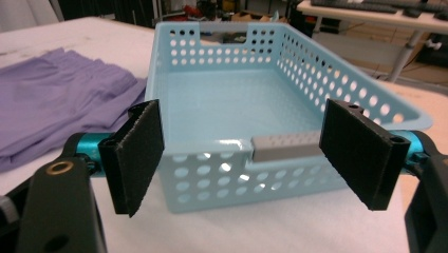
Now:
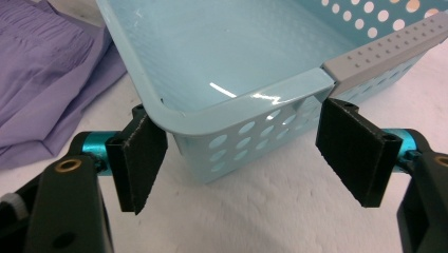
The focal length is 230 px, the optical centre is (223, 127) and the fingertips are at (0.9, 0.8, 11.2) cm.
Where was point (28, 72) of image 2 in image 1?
[97, 91]
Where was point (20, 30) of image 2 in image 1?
[87, 71]
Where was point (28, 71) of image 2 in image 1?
[98, 90]
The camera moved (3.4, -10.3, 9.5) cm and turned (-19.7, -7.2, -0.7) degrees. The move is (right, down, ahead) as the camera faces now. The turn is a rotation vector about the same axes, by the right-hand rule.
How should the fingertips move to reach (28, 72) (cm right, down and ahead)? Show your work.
Same point in image 1: (97, 91)
Lens distortion: small
Corrected for the turn = (97, 91) rotated by (19.7, 7.2, 0.7) degrees = (121, 5)
Parallax in x = 121 - 28 = 93 px
Pixels from centre = 121 - 223 = -102 px
Depth = (focal length * move right - pixels from centre * move ahead) / parallax = (230 * 3.4 - (-102) * 9.5) / 93 = (782 - (-969)) / 93 = 1751 / 93 = 18.8 cm
Right of the camera ≈ -16.1 cm
Down from the camera ≈ -4.6 cm
Offset = (right, down, depth) - fingertips = (-16.1, -4.6, 18.8) - (0.9, 0.8, 11.2) = (-17.0, -5.4, 7.6) cm
Would the fingertips close on that exact spot? no
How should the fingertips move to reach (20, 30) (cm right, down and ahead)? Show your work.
Same point in image 1: (87, 71)
Lens distortion: small
Corrected for the turn = (87, 71) rotated by (19.7, 7.2, 0.7) degrees = (107, -19)
Parallax in x = 107 - 20 = 87 px
Pixels from centre = 107 - 223 = -116 px
Depth = (focal length * move right - pixels from centre * move ahead) / parallax = (230 * 3.4 - (-116) * 9.5) / 87 = (782 - (-1102)) / 87 = 1884 / 87 = 21.7 cm
Right of the camera ≈ -19.3 cm
Down from the camera ≈ -9.2 cm
Offset = (right, down, depth) - fingertips = (-19.3, -9.2, 21.7) - (0.9, 0.8, 11.2) = (-20.2, -10.0, 10.5) cm
Would the fingertips close on that exact spot? no
